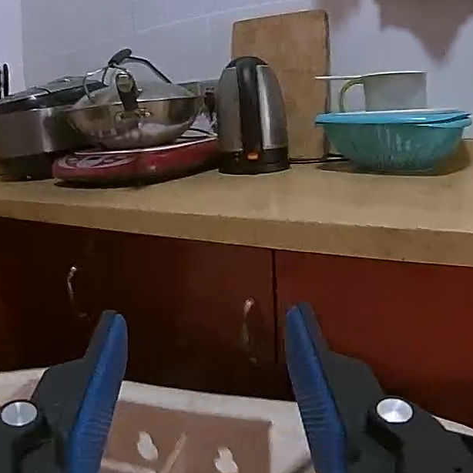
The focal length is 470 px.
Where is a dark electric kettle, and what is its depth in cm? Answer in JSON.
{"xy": [248, 90], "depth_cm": 87.5}
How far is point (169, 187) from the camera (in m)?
0.845
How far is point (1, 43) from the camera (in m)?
1.598
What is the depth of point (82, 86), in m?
1.152
